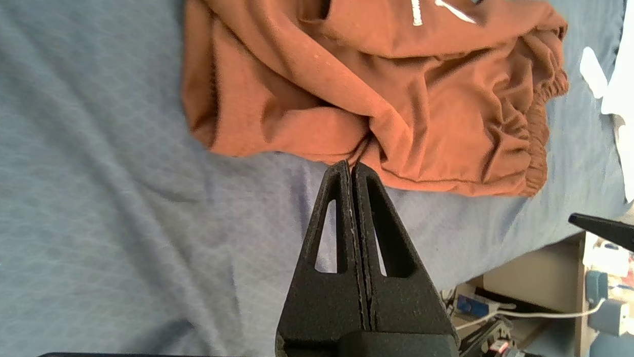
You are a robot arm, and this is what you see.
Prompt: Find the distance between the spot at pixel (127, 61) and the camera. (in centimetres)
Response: 16.7 centimetres

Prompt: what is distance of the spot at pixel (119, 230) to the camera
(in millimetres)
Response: 166 millimetres

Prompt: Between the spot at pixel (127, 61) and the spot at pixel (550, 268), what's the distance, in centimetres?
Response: 152.6 centimetres

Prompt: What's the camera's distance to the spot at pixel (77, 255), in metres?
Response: 0.159 metres

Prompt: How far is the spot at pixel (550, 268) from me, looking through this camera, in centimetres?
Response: 125.4 centimetres

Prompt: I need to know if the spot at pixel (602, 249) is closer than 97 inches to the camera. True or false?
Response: True

